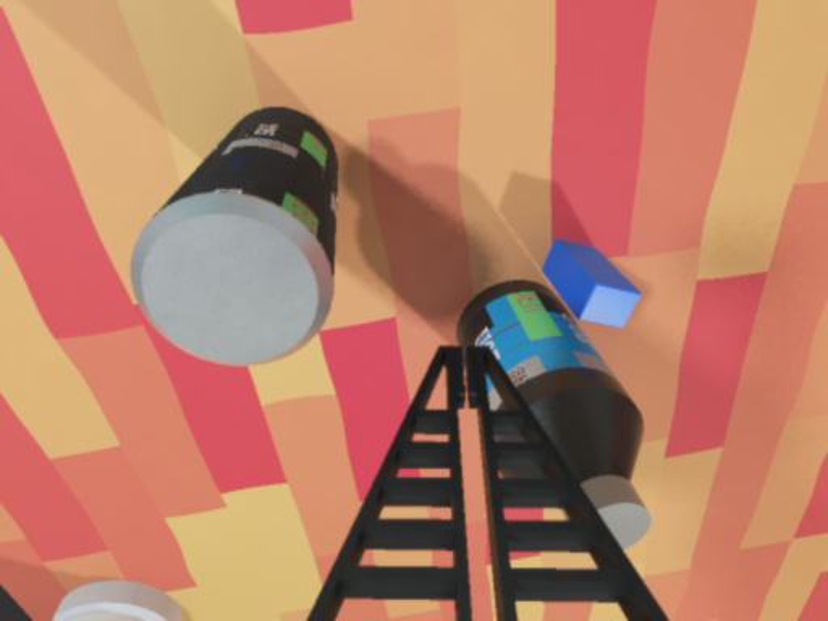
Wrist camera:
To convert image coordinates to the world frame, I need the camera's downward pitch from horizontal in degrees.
59
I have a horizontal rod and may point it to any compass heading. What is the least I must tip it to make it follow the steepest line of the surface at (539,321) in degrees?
90
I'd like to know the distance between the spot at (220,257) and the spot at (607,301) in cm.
18.3
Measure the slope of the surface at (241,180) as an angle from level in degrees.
90
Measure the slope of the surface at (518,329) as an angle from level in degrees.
90
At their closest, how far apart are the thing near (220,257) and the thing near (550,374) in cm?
10.1
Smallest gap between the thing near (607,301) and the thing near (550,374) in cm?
0.8
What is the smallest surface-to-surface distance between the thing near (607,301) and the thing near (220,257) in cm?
12.3
